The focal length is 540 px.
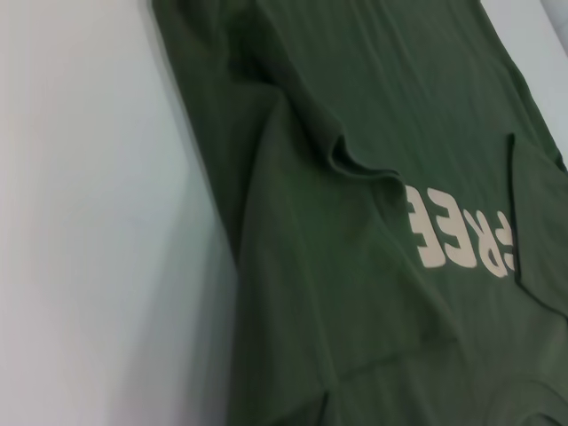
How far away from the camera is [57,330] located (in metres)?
0.161

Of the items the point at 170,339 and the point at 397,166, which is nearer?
the point at 170,339

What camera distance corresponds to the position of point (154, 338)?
18.1cm

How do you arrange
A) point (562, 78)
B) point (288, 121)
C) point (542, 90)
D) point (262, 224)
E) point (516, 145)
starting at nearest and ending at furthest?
point (262, 224), point (288, 121), point (516, 145), point (542, 90), point (562, 78)

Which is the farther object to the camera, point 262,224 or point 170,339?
point 262,224

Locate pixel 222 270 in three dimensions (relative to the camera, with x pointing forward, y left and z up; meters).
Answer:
(0.212, 0.022, -0.021)

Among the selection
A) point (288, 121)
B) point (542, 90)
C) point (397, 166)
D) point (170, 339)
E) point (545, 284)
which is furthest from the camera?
point (542, 90)

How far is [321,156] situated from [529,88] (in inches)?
18.83

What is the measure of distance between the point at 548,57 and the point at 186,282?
74.9cm

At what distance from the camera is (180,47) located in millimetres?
243

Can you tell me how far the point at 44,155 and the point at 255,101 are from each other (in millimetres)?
95

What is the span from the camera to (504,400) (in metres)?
0.302

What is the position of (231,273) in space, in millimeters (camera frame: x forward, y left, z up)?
(214, 19, -23)

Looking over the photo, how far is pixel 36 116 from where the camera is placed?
186 millimetres

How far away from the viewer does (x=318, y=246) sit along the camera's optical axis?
0.244 m

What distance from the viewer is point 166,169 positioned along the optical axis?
21.4 centimetres

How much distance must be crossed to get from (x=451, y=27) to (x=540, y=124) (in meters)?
0.139

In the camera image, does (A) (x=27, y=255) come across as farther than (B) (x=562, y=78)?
No

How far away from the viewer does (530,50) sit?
710mm

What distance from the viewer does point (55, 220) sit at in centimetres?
17.5

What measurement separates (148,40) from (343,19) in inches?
6.93

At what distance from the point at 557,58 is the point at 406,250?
67.4 cm

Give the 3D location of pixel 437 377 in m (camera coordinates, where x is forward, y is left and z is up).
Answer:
(0.269, -0.078, -0.079)
